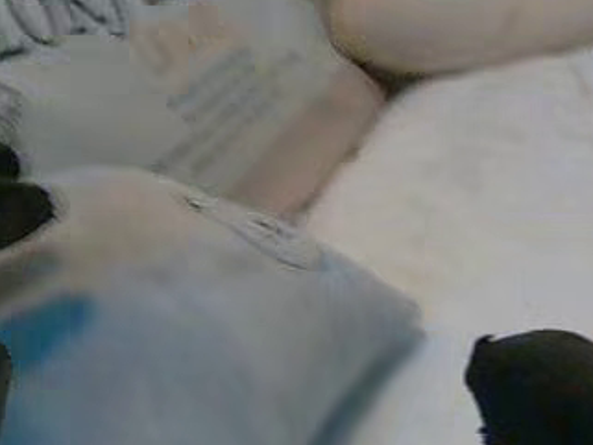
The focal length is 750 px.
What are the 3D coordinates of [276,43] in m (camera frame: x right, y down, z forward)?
(-0.028, -0.219, 0.956)

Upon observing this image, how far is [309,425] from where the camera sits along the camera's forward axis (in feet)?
1.080

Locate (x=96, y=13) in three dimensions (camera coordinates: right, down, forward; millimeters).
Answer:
(-176, -183, 663)

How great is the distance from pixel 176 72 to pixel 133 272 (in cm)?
47.0

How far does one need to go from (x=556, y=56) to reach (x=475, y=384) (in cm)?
103.3

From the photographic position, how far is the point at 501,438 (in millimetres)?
94

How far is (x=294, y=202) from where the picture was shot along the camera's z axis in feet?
2.627

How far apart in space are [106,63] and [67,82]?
6.1 centimetres

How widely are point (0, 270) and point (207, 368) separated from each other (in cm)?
8.7

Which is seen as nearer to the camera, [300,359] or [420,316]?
[300,359]

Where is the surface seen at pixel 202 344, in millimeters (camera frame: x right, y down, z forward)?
(-37, 48, 291)

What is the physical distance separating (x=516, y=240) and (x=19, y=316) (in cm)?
41.9

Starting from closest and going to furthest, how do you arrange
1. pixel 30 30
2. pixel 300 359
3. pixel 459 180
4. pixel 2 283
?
pixel 2 283, pixel 300 359, pixel 30 30, pixel 459 180

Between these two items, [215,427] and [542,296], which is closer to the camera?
[215,427]

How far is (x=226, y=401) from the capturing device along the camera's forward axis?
0.923 ft

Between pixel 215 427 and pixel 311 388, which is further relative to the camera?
pixel 311 388

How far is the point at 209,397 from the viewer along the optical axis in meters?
0.276

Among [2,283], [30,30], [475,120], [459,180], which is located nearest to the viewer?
[2,283]

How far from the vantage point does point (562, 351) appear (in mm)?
93

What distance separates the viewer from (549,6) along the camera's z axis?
3.574 ft

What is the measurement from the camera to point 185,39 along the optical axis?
2.547ft

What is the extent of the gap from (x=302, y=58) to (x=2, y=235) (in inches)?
31.03

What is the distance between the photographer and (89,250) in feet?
0.989
